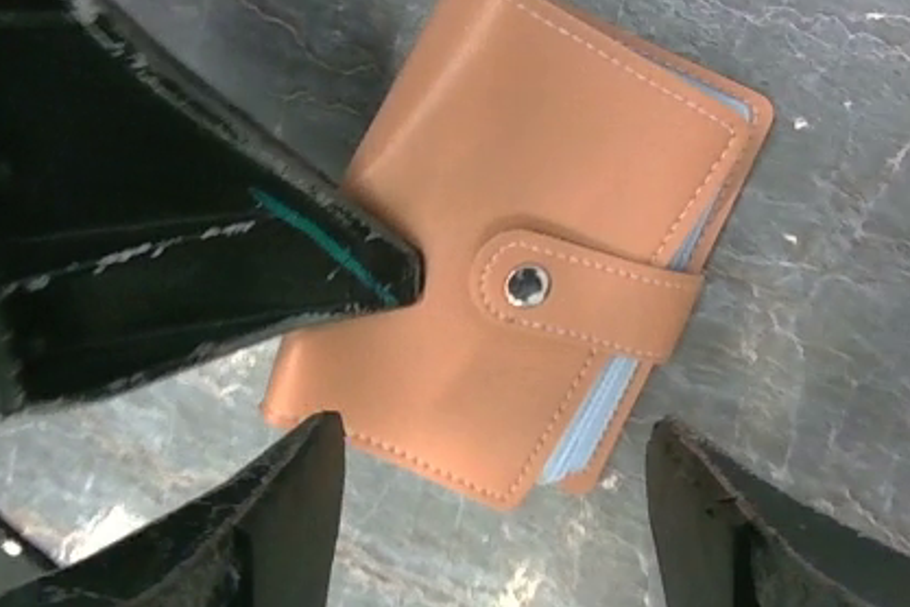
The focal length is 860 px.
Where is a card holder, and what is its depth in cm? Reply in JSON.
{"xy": [559, 162], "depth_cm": 17.3}
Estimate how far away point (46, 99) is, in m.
0.125
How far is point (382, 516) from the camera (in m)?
0.226
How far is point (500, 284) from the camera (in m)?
0.178
